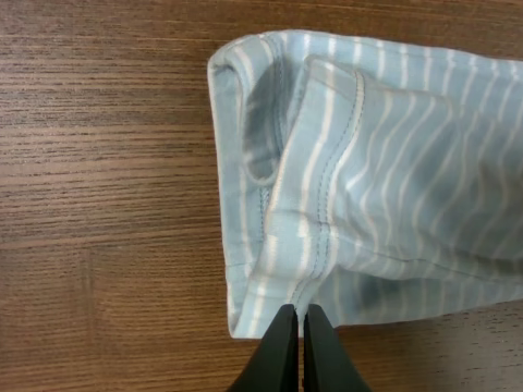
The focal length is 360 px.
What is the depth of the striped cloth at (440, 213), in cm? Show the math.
Physical size ≈ 12.1 cm
Opposite edges: (427, 46), (448, 311)
Apparent size = √((448 − 427)² + (311 − 46)²) = 266 px
Depth = focal length × physical size ÷ apparent size = 360 × 12.1 ÷ 266 = 16.4 cm
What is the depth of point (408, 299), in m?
0.165
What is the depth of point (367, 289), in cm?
16.0
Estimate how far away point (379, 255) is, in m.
0.144
